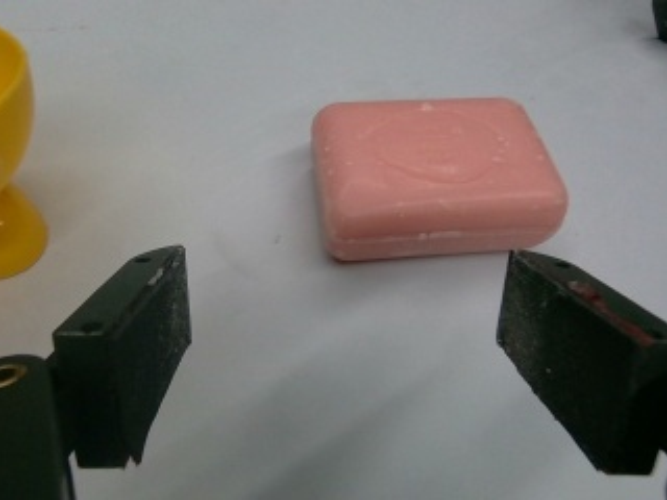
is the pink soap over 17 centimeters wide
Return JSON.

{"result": false}

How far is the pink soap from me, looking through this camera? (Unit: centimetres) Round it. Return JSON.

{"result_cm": 14}

